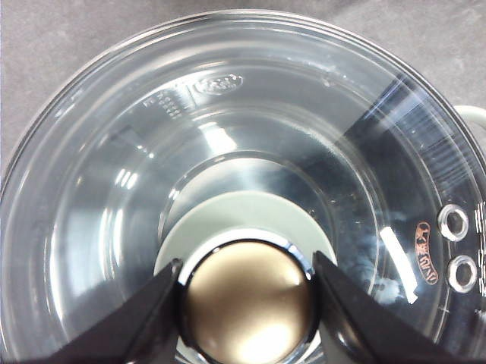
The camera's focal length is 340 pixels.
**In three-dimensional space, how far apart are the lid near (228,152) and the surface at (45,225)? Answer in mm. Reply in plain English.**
The lid near (228,152) and the surface at (45,225) sit about 127 millimeters from each other.

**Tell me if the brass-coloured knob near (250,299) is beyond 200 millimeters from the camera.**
no

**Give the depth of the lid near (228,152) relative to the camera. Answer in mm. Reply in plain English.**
Seen from the camera, the lid near (228,152) lies at a depth of 252 millimeters.

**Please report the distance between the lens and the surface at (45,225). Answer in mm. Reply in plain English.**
The distance from the camera to the surface at (45,225) is 162 millimeters.

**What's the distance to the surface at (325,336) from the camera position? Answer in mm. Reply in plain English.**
Along the camera's viewing axis, the surface at (325,336) is 95 millimeters out.

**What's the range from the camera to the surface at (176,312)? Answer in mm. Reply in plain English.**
The surface at (176,312) is at a depth of 96 millimeters.

